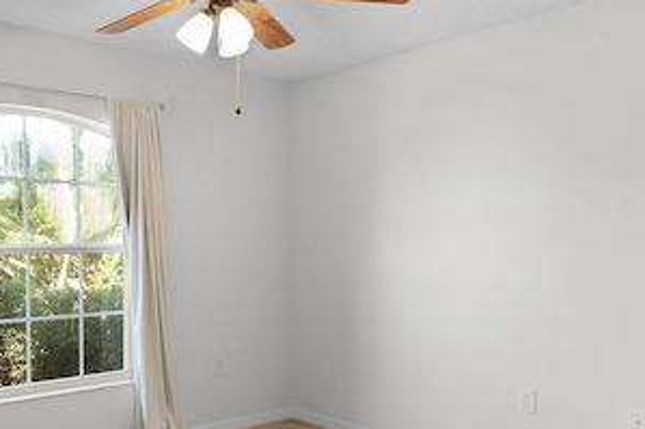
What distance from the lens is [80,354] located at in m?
3.98

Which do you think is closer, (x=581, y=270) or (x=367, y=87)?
(x=581, y=270)

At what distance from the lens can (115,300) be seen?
4182 mm

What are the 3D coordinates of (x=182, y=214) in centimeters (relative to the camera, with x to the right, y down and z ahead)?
(-88, 0, 441)

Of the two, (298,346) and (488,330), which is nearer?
(488,330)

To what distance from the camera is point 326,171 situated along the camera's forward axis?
191 inches

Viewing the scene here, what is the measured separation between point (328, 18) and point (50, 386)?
246 cm

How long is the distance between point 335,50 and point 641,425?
2.51 metres

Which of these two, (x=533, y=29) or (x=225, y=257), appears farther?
(x=225, y=257)

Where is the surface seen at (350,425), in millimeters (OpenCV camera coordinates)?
(169, 1361, 4627)

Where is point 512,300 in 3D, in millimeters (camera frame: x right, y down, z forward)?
(967, 455, 3883)

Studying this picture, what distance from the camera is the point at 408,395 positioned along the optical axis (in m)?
4.32

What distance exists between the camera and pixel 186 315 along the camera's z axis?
4.42m

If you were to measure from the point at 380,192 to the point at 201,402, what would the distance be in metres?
1.73

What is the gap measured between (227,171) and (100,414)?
173cm

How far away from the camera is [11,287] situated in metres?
3.69

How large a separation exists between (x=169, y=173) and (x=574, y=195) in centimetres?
225

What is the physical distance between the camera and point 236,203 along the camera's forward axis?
4.73 metres

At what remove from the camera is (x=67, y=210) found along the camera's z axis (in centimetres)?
396

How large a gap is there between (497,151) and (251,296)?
1.84 meters

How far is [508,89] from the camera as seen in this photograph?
12.9 feet
